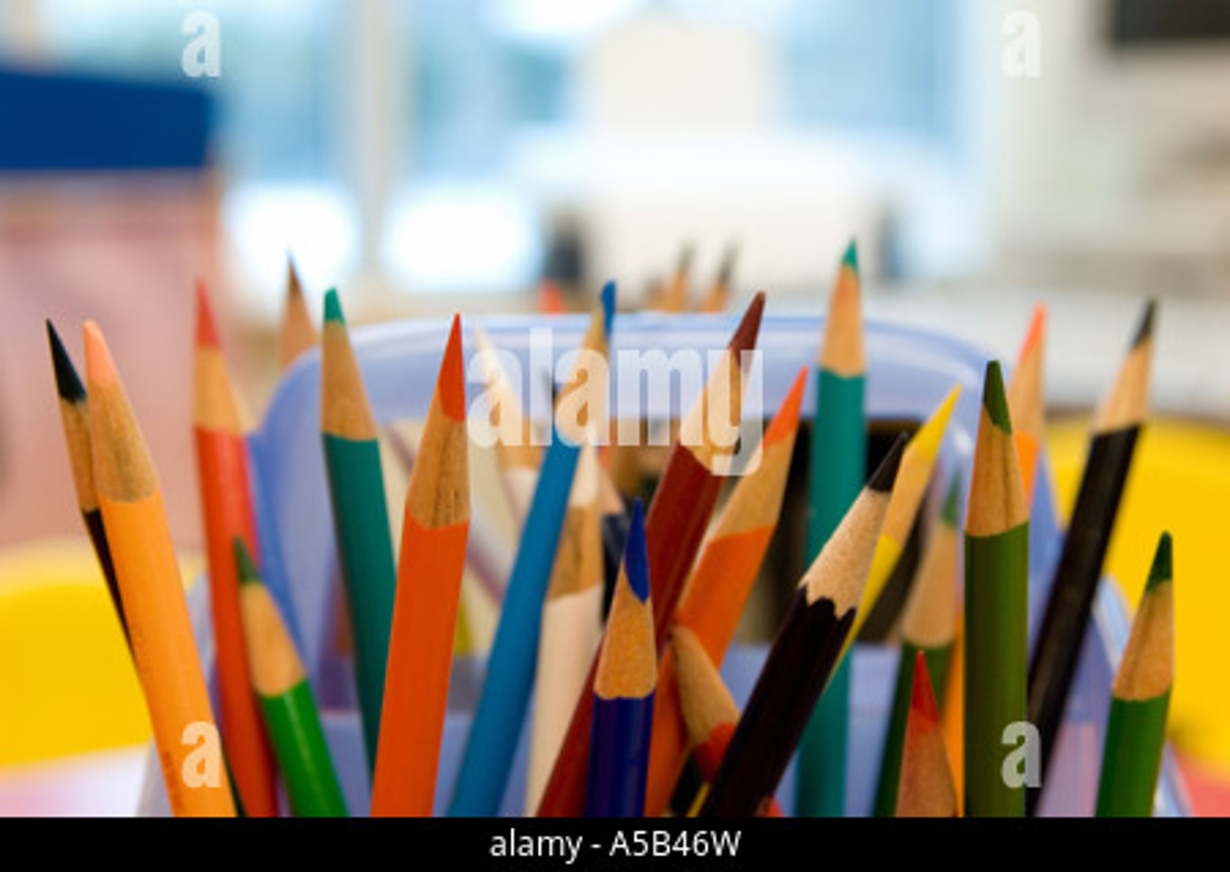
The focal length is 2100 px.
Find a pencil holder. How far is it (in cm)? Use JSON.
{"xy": [780, 356], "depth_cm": 32.4}
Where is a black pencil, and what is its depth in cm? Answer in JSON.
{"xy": [1089, 548], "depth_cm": 30.2}
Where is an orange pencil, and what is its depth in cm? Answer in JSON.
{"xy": [220, 561], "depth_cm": 30.4}
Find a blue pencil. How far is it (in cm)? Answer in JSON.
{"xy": [520, 619], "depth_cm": 28.9}
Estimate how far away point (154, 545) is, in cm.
26.2
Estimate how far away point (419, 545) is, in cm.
25.5
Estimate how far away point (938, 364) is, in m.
0.332
